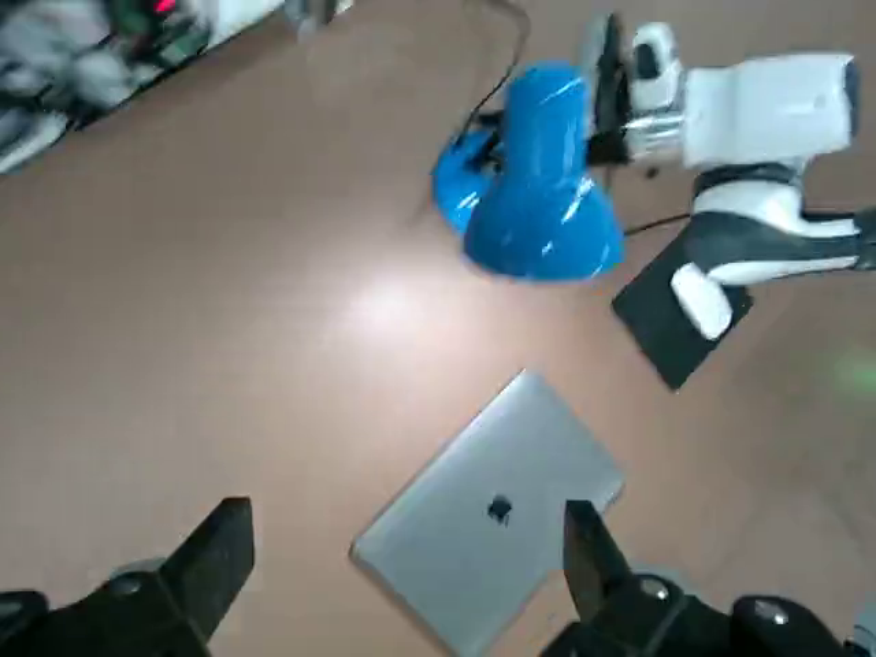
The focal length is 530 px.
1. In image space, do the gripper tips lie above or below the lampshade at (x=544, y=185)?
In the 2D image, the gripper tips are below the lampshade at (x=544, y=185).
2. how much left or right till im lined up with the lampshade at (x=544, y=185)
About 7.2 cm right.
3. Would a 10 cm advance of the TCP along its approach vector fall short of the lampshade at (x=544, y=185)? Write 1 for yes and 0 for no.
1
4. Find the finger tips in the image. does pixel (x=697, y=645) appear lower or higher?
Pixel (x=697, y=645) is lower in the image.
